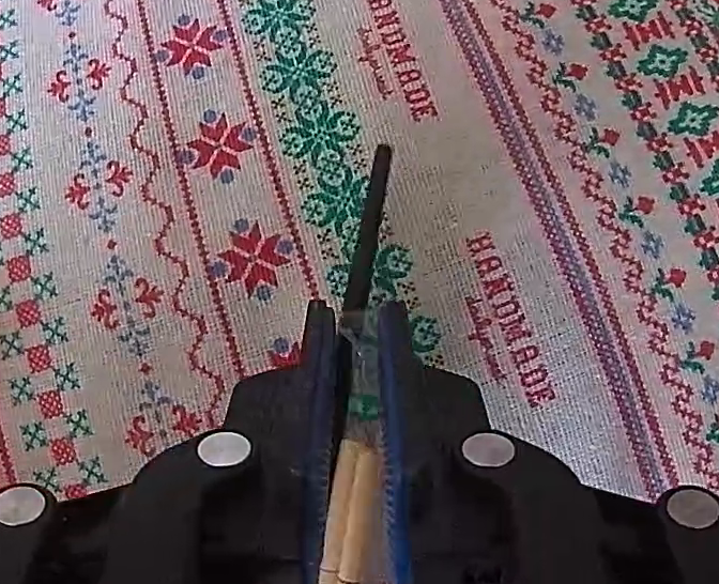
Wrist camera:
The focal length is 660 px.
pixel 694,460 camera distance	13.7 cm.
pixel 302,42 depth value	15.5 cm.
camera-to-pixel 383,240 distance	14.8 cm.
viewer distance to pixel 589,19	15.6 cm.
pixel 174,410 camera distance	14.2 cm.
pixel 107,410 to pixel 302,42 dist	10.0 cm.
